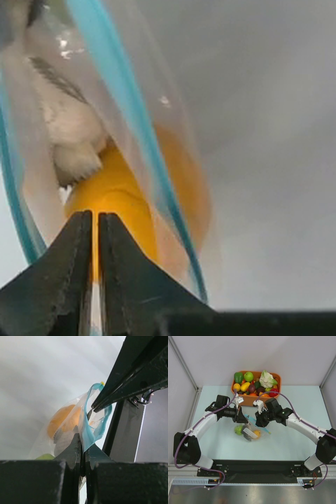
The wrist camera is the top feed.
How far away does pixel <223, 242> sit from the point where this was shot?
roughly 298mm
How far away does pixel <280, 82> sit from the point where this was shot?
roughly 284mm
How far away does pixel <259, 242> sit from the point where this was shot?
roughly 294mm
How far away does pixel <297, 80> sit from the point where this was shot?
roughly 283mm
